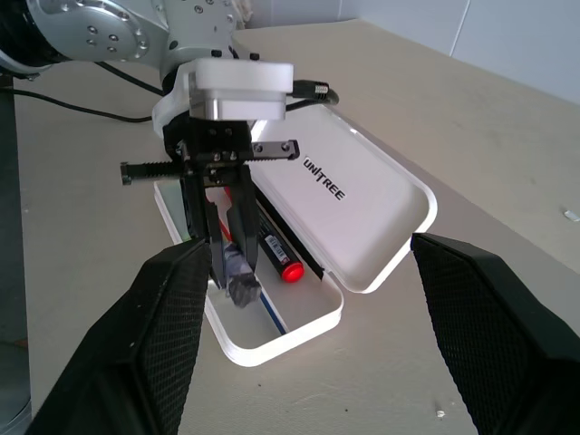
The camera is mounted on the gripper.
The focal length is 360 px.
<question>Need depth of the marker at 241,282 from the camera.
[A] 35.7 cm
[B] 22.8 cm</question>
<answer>B</answer>
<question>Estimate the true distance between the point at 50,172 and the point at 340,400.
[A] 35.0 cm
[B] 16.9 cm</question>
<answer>A</answer>
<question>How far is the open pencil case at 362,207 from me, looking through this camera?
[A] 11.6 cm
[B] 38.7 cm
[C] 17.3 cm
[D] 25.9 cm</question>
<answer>D</answer>
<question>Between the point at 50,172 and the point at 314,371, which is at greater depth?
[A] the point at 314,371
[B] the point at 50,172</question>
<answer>B</answer>
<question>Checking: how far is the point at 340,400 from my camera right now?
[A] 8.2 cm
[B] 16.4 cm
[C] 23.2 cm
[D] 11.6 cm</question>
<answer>C</answer>
